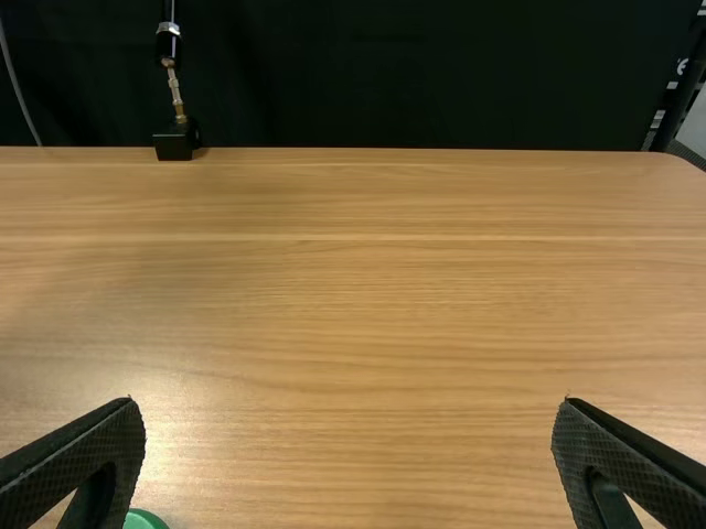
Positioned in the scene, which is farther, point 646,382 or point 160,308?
point 160,308

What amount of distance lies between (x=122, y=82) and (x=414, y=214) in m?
0.603

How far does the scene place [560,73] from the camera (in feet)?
2.419

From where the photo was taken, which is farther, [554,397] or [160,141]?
[160,141]

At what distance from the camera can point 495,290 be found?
356 millimetres

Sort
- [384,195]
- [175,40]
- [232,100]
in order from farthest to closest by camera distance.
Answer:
[232,100]
[175,40]
[384,195]

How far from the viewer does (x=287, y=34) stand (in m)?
0.698

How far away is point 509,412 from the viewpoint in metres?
0.262

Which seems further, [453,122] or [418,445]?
[453,122]

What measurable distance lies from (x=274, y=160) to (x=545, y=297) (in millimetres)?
376

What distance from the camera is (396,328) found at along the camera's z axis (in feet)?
1.046

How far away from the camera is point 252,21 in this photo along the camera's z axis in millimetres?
687

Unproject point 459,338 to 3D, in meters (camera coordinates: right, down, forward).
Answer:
(0.082, 0.053, 0.312)

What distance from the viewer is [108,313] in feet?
1.083

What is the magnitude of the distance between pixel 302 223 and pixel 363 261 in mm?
90

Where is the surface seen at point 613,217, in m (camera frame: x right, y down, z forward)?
(0.287, -0.053, 0.455)

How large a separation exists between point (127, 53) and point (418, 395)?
2.458 ft

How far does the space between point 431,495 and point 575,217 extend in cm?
35.0

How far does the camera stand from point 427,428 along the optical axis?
253 millimetres

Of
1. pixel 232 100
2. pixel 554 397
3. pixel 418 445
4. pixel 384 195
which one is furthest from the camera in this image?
pixel 232 100

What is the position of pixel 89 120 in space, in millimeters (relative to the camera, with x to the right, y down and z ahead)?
(-469, -268, 776)

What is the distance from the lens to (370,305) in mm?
339

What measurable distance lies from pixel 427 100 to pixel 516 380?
60.8 centimetres
